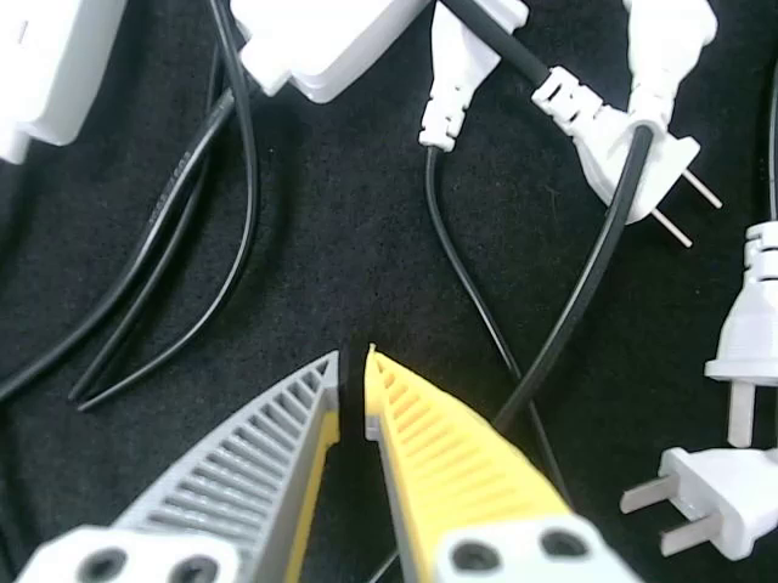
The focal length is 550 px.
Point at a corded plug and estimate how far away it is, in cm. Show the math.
Pixel: (722, 488)
Edge pixels: (698, 543), (699, 451)
Apparent size = √((699 - 698)² + (543 - 451)²) = 92 px
True size ≈ 2.0 cm
Distance from the camera = focal length × true size / apparent size = 550 × 2.0 / 92 = 12.0 cm
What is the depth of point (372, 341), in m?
0.132
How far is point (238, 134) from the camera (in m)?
0.134
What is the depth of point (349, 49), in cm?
12.2
